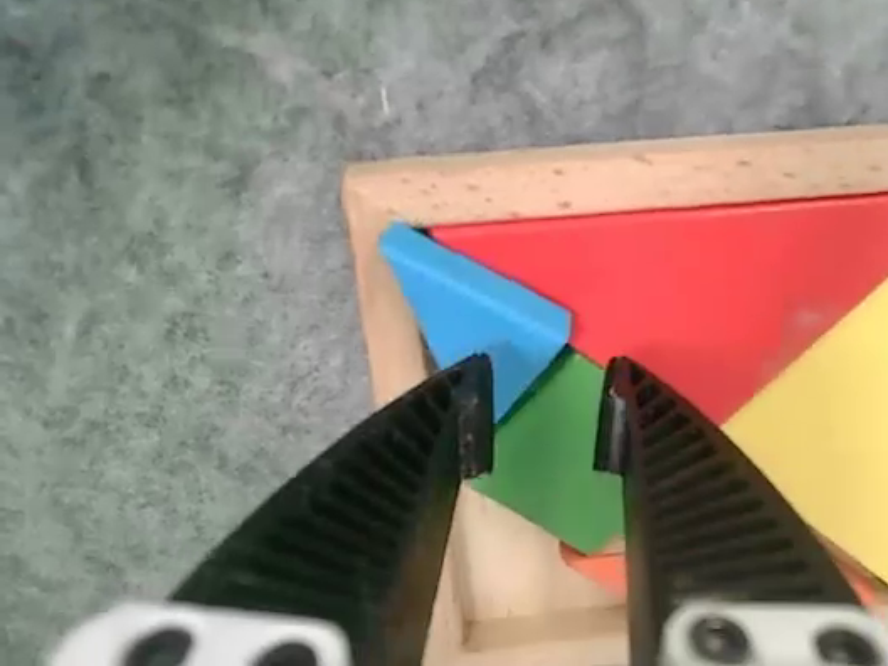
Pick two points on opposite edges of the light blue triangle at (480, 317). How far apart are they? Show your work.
Physical span ~ 3.9 cm
Opposite edges: (389, 226), (539, 376)
Span in pixels = sqrt((539 - 389)**2 + (376 - 226)**2) = 212 px
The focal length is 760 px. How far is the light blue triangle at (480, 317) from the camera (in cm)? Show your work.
Distance from the camera = focal length * physical span / span in pixels = 760 * 3.9 / 212 = 14.0 cm
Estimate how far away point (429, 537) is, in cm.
9.8
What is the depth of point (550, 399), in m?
0.152
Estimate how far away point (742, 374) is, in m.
0.152
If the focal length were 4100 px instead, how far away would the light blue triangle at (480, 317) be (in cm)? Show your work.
Distance from the camera = focal length * physical span / span in pixels = 4100 * 3.9 / 212 = 75.4 cm
